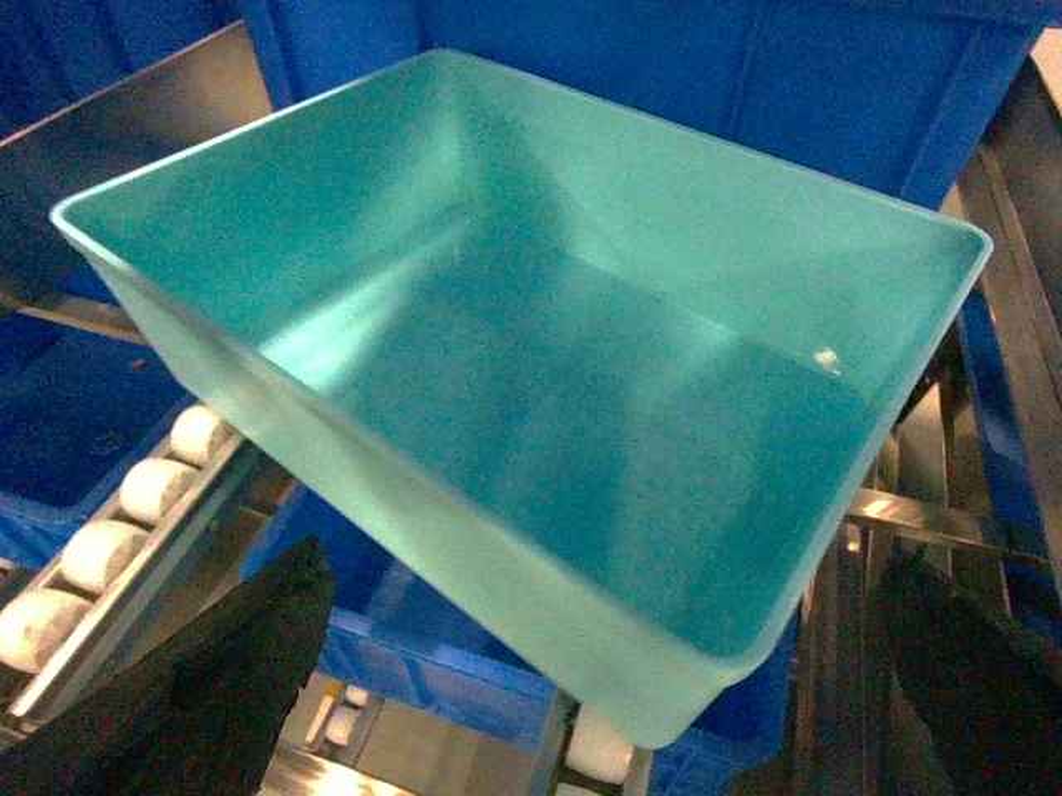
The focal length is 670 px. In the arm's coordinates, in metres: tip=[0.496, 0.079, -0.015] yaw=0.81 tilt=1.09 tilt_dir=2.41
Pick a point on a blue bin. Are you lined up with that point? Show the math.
Blue bin: at (872, 92)
Going straight down, the gripper lands at: (603, 681)
Offset right in the image: about 0.153 m
Offset up in the image: about 0.305 m
Image right, in the arm's axes = (cos(yaw), sin(yaw)) = (cos(0.81), sin(0.81)) = (0.689, 0.724)
Image up, in the arm's axes = (-sin(yaw), cos(yaw)) = (-0.724, 0.689)
Move = offset right * image right + offset up * image up = 0.153 * (0.689, 0.724) + 0.305 * (-0.724, 0.689) = (-0.115, 0.321) m
Goal = tip + move = (0.496, 0.079) + (-0.115, 0.321) = (0.381, 0.400) m
Length of the move = sqrt((-0.115)^2 + 0.321^2) = 0.341 m
Lined up (within 0.02 m)? 0.341 >= 0.02, so no
